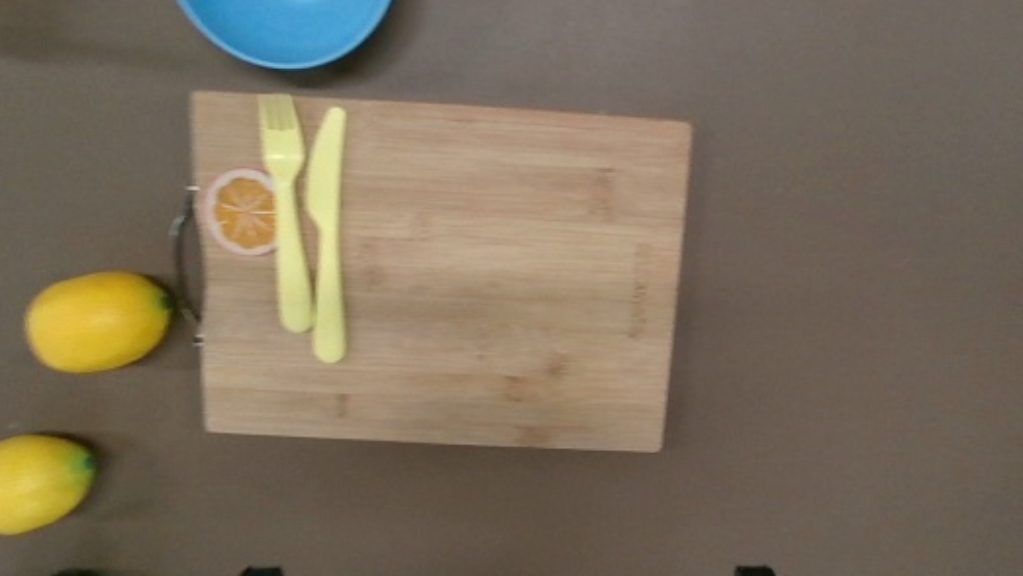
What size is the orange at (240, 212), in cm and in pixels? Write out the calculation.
Actual size ≈ 5.6 cm
Edges: (240, 169), (240, 253)
Size in pixels = 253 − 169 = 84 px
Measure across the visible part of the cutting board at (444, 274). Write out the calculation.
Actual size ≈ 32.2 cm
Edges: (204, 260), (678, 289)
Size in pixels = √((678 − 204)² + (289 − 260)²) = 475 px
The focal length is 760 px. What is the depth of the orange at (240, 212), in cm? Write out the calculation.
Distance = focal length × actual size / size in pixels = 760 × 5.6 / 84 = 50.7 cm
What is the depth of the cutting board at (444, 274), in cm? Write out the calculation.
Distance = focal length × actual size / size in pixels = 760 × 32.2 / 475 = 51.5 cm
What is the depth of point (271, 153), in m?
0.491
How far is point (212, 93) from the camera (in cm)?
48.6
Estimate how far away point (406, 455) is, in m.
0.560
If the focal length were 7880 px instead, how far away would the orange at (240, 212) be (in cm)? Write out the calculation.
Distance = focal length × actual size / size in pixels = 7880 × 5.6 / 84 = 525.3 cm
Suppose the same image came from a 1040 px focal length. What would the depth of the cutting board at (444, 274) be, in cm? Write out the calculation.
Distance = focal length × actual size / size in pixels = 1040 × 32.2 / 475 = 70.5 cm
